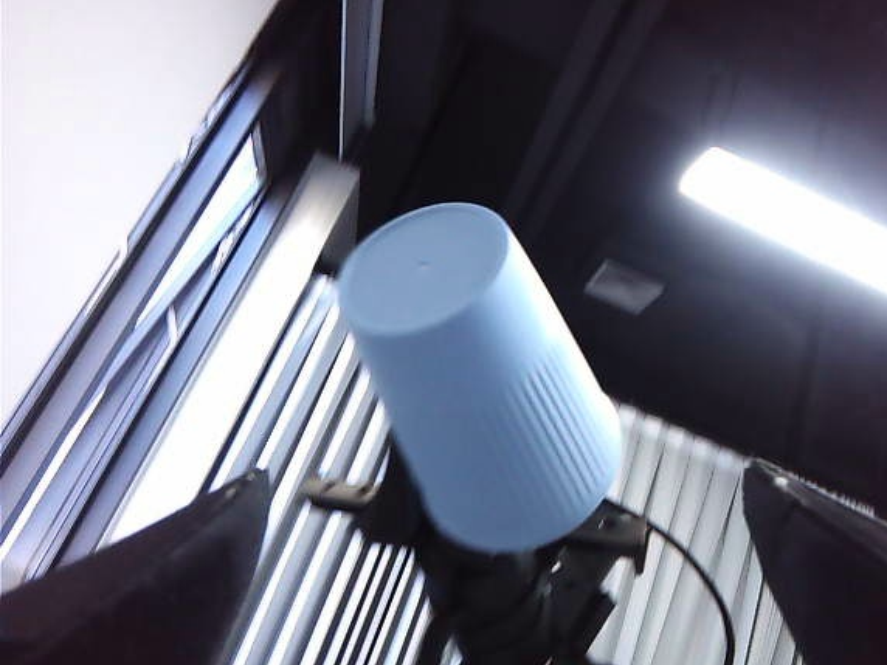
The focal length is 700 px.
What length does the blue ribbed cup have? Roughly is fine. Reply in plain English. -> That's around 13 centimetres.
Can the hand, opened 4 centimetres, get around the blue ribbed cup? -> no
